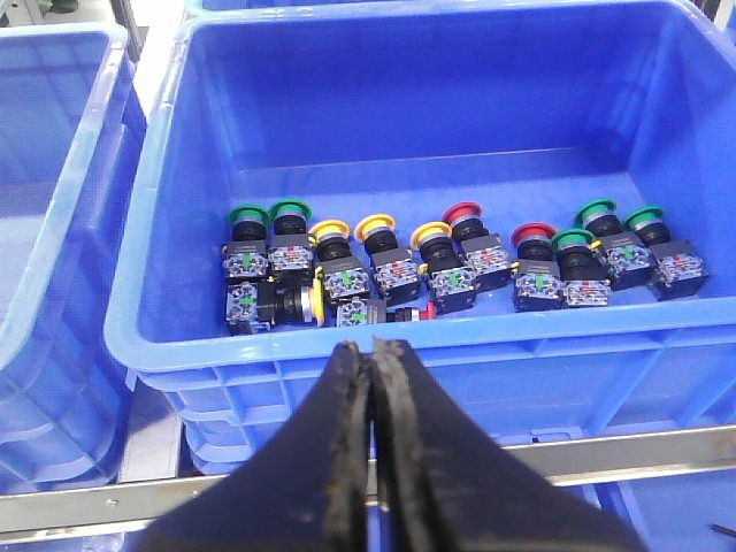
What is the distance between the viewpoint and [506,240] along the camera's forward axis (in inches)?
20.33

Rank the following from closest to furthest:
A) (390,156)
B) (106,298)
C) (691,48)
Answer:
(106,298) < (691,48) < (390,156)

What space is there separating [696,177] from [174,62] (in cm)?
42.5

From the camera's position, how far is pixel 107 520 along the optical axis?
0.37 m

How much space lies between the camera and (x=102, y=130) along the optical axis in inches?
14.88

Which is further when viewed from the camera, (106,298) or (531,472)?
(106,298)

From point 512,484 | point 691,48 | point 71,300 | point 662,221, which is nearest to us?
point 512,484

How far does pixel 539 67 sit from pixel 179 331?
38.9 centimetres

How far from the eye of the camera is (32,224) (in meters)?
0.52

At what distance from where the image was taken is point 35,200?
54.4cm

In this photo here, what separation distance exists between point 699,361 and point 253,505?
0.34m

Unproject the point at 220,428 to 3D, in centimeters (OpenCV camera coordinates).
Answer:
(-8.9, 10.7, 34.0)

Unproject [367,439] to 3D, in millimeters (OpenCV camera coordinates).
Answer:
(0, 34, 102)

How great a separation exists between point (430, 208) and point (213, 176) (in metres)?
0.20

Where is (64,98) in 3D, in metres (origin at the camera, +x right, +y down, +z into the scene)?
(-0.264, -0.132, 0.493)

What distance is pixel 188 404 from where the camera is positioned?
1.022ft

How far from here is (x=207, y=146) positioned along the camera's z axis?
1.539 feet

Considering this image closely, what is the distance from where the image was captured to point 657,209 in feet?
1.61

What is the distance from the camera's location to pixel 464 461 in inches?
2.79

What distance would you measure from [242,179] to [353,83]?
0.15m

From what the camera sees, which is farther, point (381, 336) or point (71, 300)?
point (71, 300)

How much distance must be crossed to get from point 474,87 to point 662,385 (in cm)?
30.6

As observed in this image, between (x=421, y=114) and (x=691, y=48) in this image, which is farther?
(x=421, y=114)
